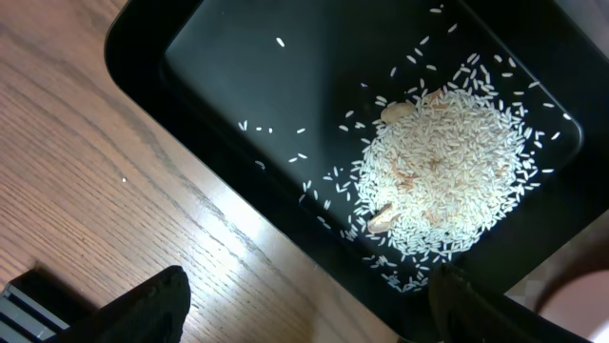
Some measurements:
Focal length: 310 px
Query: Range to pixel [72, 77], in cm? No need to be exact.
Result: 22 centimetres
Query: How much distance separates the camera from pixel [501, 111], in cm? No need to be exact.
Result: 20 centimetres
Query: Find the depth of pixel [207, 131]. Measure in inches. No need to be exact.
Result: 8 inches
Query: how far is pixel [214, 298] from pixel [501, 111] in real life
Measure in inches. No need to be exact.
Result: 10 inches
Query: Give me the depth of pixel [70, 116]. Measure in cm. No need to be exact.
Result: 22 centimetres
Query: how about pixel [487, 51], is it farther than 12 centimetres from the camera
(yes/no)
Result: Yes
